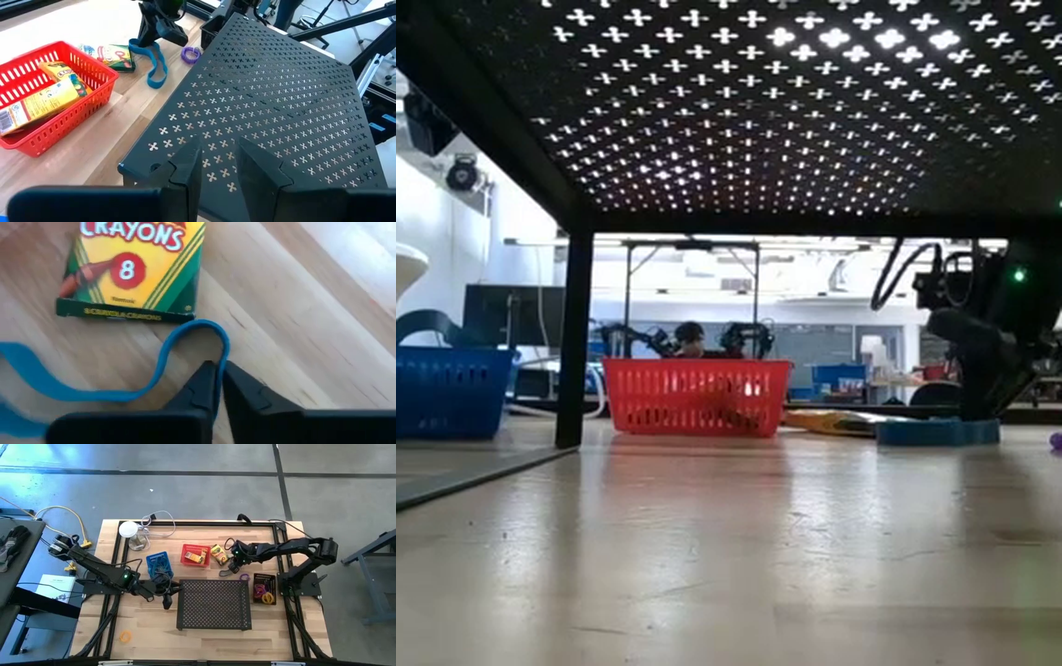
Depth-wise, of pixel (x=194, y=49) and pixel (x=333, y=114), the nearer is pixel (x=333, y=114).
Between pixel (x=333, y=114) and pixel (x=376, y=123), the distance is 51.1 cm.
The depth at pixel (x=213, y=75) is 22.1 cm.
The range from the camera to pixel (x=145, y=123) is 32.3 cm.
The photo places pixel (x=218, y=67) at a depth of 23.3 cm.
The z-distance from the camera to pixel (x=376, y=123) is 58.7 cm.
Pixel (x=271, y=169) appears at a camera distance of 6.8 cm.
